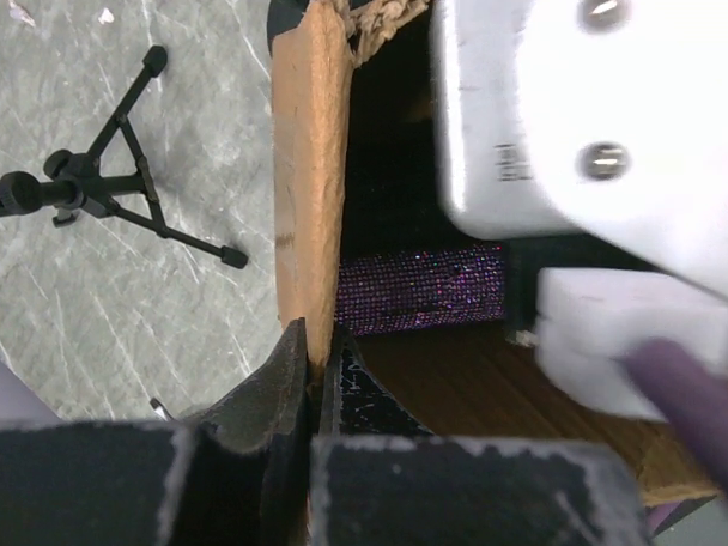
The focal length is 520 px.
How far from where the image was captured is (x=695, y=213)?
2.87 inches

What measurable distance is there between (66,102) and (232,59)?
0.149 m

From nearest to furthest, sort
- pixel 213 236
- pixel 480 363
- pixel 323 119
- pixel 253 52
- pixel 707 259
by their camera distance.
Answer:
pixel 707 259 < pixel 323 119 < pixel 480 363 < pixel 253 52 < pixel 213 236

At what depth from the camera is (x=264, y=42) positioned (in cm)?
36.2

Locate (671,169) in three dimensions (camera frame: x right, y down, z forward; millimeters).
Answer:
(42, -14, 72)

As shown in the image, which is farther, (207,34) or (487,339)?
(207,34)

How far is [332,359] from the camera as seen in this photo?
0.360ft

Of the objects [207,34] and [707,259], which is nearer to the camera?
[707,259]

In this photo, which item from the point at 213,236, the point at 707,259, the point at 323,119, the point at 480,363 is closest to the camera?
the point at 707,259

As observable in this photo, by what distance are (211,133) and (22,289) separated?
0.785ft

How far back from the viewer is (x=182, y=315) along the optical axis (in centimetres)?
42.7

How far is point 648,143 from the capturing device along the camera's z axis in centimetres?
7.1

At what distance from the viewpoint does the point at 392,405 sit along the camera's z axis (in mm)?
87

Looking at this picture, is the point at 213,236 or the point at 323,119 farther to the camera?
the point at 213,236

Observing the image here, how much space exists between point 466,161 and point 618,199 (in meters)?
0.022

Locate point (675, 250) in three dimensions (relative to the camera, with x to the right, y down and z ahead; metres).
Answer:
(0.045, -0.003, 0.075)

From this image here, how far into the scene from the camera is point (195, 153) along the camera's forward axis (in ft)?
1.283

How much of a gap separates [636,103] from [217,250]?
1.149 feet

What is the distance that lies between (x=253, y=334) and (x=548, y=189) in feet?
1.203

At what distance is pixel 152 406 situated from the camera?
0.454 m

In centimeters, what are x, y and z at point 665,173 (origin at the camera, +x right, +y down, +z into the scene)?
(4.1, -1.4, 7.2)

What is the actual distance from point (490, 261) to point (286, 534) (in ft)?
0.609

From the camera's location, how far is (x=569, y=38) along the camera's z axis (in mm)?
70
